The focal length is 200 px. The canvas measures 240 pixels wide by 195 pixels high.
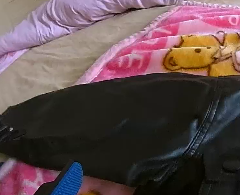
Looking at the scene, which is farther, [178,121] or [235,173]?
[178,121]

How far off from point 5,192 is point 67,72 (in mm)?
305

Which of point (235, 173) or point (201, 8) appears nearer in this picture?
point (235, 173)

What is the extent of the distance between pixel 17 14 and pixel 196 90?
1994mm

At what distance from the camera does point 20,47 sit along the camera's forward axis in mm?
751

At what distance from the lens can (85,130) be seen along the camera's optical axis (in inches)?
9.59

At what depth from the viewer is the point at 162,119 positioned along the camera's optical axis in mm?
215

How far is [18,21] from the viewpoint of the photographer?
1681 mm

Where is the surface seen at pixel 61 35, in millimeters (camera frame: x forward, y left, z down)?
(740, 237, -241)

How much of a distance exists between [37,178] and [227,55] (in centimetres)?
34.8

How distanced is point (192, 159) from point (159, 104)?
8.2cm

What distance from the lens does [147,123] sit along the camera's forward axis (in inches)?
8.57

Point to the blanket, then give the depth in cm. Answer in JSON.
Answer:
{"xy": [227, 31], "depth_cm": 36.6}

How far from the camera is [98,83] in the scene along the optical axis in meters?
0.317

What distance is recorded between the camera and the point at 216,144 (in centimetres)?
17.7

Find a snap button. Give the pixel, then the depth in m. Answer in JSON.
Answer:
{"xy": [230, 164], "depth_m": 0.131}

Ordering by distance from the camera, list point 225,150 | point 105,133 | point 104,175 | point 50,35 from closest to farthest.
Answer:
point 225,150
point 104,175
point 105,133
point 50,35

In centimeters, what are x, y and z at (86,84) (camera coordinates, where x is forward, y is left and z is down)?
(32.4, 5.5, -2.1)

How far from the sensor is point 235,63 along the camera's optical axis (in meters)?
0.279
